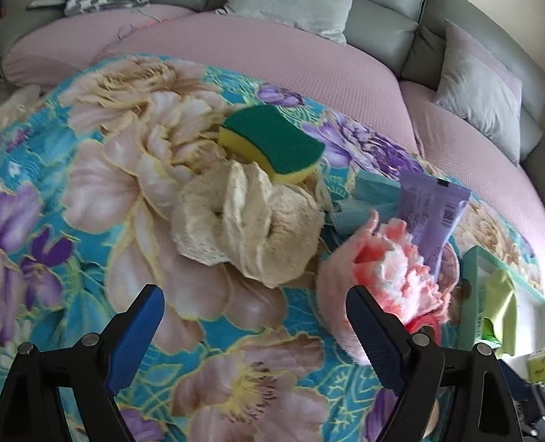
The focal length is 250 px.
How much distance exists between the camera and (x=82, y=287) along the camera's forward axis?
146mm

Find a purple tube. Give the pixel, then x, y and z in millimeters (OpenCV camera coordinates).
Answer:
(431, 216), at (118, -3, 160)

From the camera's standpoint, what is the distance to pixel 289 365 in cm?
15.9

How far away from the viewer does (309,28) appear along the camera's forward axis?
1.851ft

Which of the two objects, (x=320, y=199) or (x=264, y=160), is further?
(x=320, y=199)

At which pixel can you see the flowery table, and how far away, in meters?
(61,192), 0.177 meters

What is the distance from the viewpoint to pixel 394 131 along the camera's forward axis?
0.40m

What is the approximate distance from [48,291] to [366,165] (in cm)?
35.2

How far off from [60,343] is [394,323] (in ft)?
0.68

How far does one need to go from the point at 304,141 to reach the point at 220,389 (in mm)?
227

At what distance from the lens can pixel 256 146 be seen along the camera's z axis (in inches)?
8.77

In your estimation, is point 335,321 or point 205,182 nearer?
point 335,321

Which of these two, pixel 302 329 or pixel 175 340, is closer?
pixel 175 340

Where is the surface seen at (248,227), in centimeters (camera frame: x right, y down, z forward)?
(-1.6, 0.4, 16.4)

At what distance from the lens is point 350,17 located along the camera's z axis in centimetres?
60.3

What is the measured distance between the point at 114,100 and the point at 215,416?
350mm

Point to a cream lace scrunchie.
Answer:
(250, 224)

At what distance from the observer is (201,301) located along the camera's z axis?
0.17 metres

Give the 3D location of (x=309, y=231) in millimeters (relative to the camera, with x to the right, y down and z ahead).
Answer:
(29, 8, 194)

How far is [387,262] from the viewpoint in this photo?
13.3 cm
